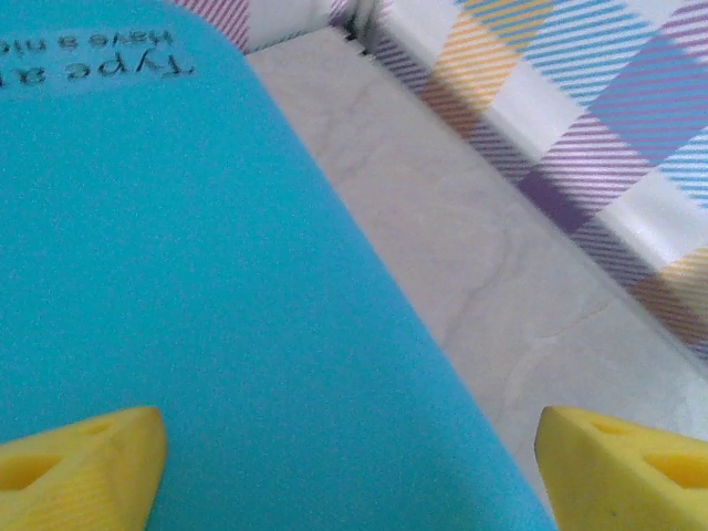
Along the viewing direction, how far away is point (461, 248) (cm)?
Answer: The scene depth at point (461, 248) is 41.0 centimetres.
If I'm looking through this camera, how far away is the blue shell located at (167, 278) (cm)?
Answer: The scene depth at the blue shell located at (167, 278) is 11.7 centimetres.
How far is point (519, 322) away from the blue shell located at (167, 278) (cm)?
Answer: Between point (519, 322) and the blue shell located at (167, 278), the distance is 34.0 centimetres.
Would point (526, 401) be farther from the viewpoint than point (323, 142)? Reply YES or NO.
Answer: NO
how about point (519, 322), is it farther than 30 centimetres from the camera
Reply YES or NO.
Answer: YES
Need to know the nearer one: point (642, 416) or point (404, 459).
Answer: From the camera's viewpoint, the closer of point (642, 416) and point (404, 459) is point (404, 459).
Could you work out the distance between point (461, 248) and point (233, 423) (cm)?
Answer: Point (461, 248) and point (233, 423) are 34.0 centimetres apart.
